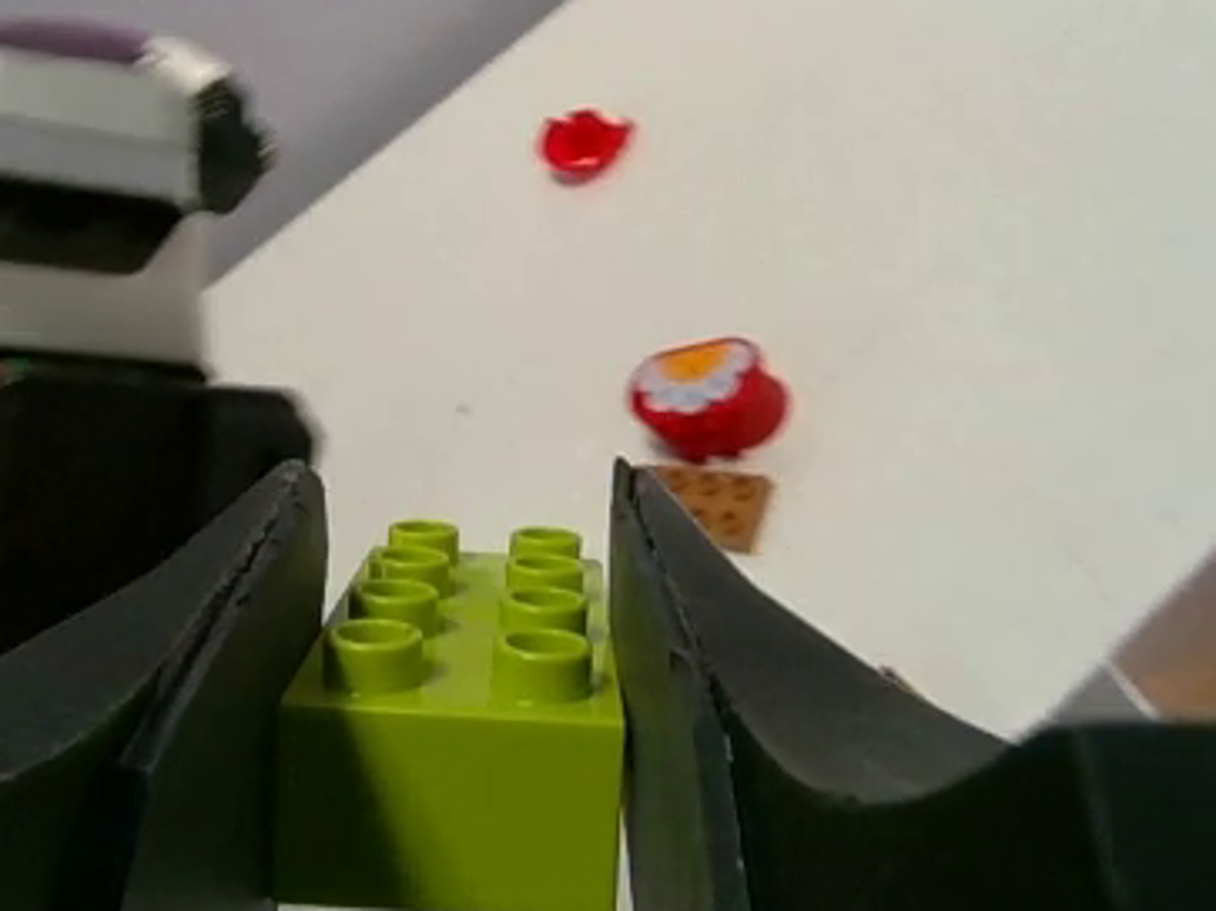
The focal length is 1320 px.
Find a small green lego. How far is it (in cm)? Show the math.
Location: (450, 731)
Endpoints: (283, 712), (621, 726)
Apparent span = √((621 - 283)² + (726 - 712)²) = 338 px
Physical span ≈ 2.9 cm
Depth = focal length × physical span / apparent span = 1320 × 2.9 / 338 = 11.3 cm
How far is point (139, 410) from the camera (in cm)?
25.3
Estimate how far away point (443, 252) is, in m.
0.766
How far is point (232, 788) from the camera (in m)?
0.099
